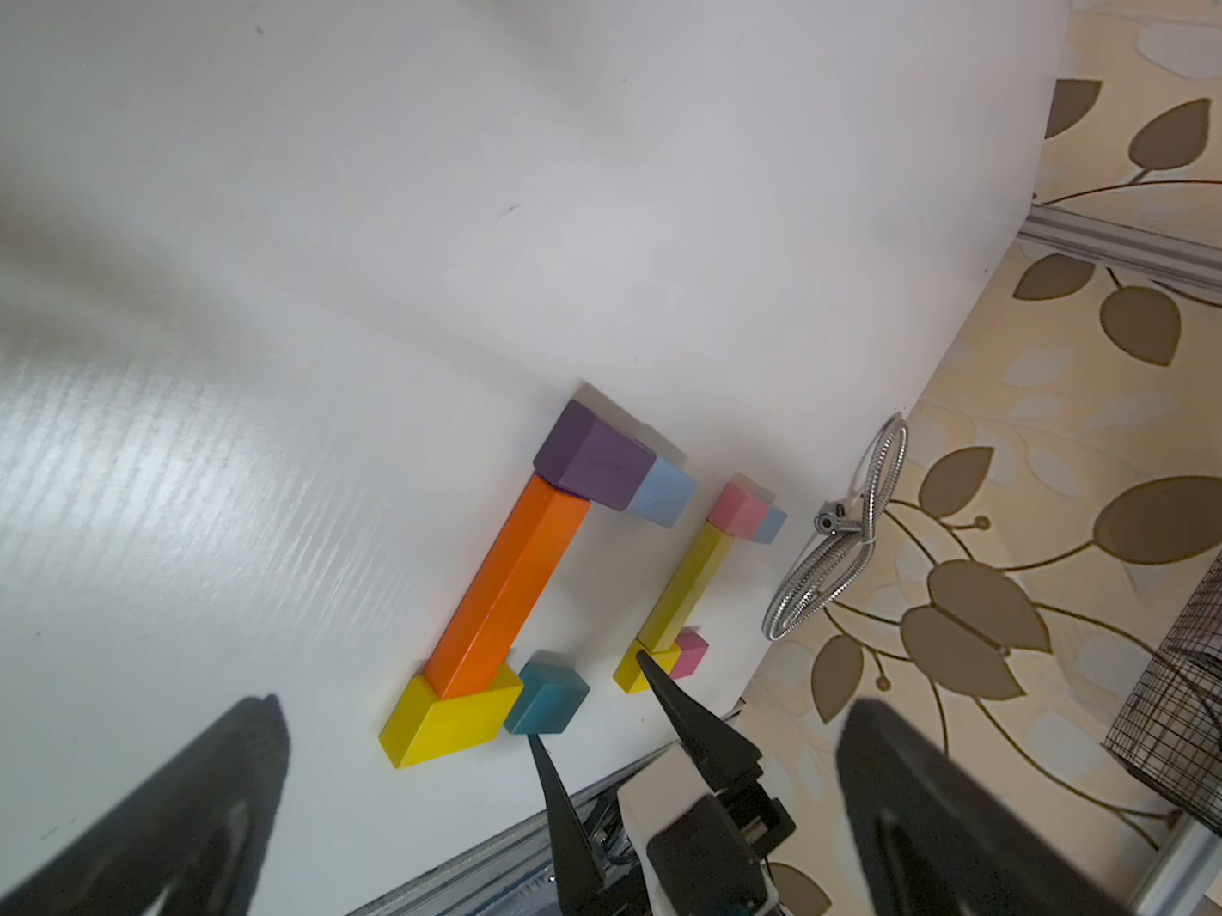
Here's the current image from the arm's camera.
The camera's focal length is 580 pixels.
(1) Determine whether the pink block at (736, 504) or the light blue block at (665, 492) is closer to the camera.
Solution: The light blue block
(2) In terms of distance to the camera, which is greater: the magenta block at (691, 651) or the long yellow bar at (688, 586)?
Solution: The magenta block
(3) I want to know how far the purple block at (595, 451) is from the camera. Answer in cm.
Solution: 22.3 centimetres
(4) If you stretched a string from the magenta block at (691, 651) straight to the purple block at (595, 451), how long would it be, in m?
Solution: 0.286 metres
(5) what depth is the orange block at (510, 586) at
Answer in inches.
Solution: 8.9 inches
